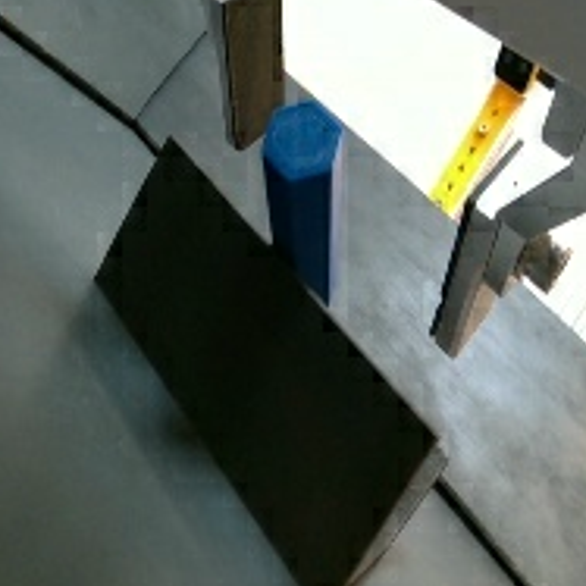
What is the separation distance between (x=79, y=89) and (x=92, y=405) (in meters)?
0.39

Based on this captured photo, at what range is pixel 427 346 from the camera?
1.321 feet

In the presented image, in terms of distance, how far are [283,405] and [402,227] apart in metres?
0.36

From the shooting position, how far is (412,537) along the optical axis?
0.23m

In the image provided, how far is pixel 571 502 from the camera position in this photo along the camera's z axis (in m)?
0.34

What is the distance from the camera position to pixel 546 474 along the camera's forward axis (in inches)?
13.87

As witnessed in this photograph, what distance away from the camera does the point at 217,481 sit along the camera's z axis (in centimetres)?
14.3

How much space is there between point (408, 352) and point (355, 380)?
27.3 cm

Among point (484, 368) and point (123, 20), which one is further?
point (123, 20)

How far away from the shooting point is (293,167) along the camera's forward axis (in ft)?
0.42

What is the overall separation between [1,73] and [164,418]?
0.766ft

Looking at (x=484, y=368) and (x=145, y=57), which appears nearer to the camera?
(x=484, y=368)

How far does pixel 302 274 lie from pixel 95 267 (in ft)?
0.28

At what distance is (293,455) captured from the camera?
0.462 feet

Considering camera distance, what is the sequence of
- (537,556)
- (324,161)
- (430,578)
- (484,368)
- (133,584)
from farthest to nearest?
(484,368) > (537,556) > (430,578) > (324,161) > (133,584)

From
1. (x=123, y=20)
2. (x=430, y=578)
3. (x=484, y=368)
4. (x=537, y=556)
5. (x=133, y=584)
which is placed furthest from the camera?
(x=123, y=20)

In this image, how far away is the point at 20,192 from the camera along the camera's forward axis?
0.622 feet

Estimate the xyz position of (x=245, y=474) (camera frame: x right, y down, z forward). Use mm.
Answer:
(-14, 41, 146)

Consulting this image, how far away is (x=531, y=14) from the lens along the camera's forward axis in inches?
2.69

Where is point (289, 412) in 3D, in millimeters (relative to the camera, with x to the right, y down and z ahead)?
(-1, 26, 143)

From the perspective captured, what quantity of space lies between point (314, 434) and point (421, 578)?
10.0cm

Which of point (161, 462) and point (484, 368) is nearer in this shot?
point (161, 462)

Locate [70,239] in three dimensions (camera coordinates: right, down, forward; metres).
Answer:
(-0.086, -0.015, 0.193)
